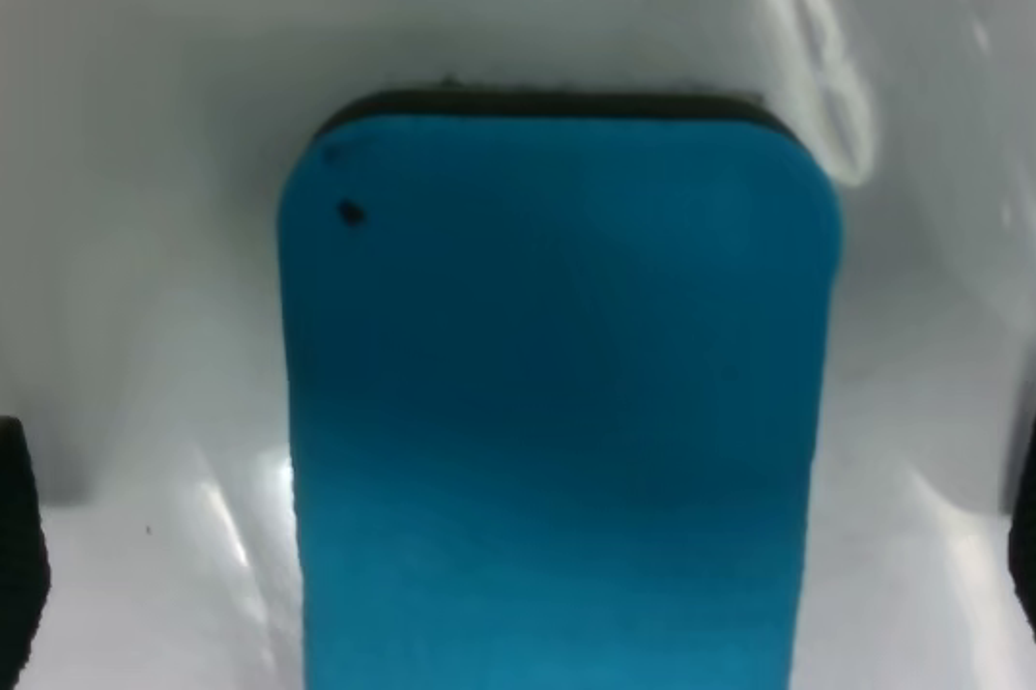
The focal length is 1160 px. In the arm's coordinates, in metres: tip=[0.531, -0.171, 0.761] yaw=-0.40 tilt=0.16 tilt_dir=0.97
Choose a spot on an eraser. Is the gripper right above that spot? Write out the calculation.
Eraser: at (551, 402)
Where the gripper would land: (543, 532)
Error right in the image ~ 0.000 m
Error up in the image ~ 0.017 m
Image right, in the arm's axes = (cos(yaw), sin(yaw)) = (cos(-0.40), sin(-0.40)) = (0.921, -0.389)
Image up, in the arm's axes = (-sin(yaw), cos(yaw)) = (0.389, 0.921)
Move = error right * image right + error up * image up = 0.000 * (0.921, -0.389) + 0.017 * (0.389, 0.921) = (0.007, 0.016) m
Goal = tip + move = (0.531, -0.171) + (0.007, 0.016) = (0.538, -0.155) m
Length of the move = sqrt(0.007**2 + 0.016**2) = 0.017 m
Lined up (within 0.02 m)? 0.017 < 0.02, so yes
